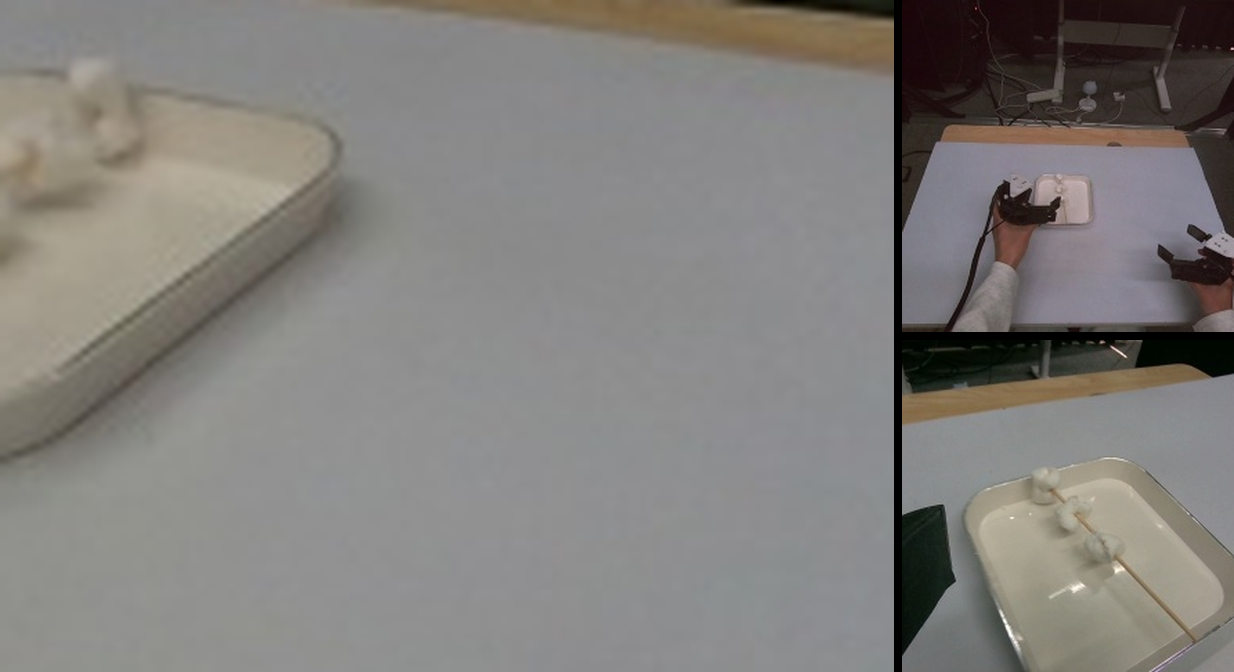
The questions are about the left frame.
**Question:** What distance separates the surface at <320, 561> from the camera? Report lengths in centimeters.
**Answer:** Depth: 25.1 centimeters.

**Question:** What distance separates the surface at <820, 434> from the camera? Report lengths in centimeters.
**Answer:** Depth: 27.5 centimeters.

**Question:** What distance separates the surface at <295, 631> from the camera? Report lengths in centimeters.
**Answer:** Depth: 23.6 centimeters.

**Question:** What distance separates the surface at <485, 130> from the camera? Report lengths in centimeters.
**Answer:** Depth: 40.8 centimeters.

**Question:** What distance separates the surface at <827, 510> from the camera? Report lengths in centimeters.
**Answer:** Depth: 25.6 centimeters.

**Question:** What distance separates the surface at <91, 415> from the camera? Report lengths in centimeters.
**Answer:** Depth: 29.5 centimeters.

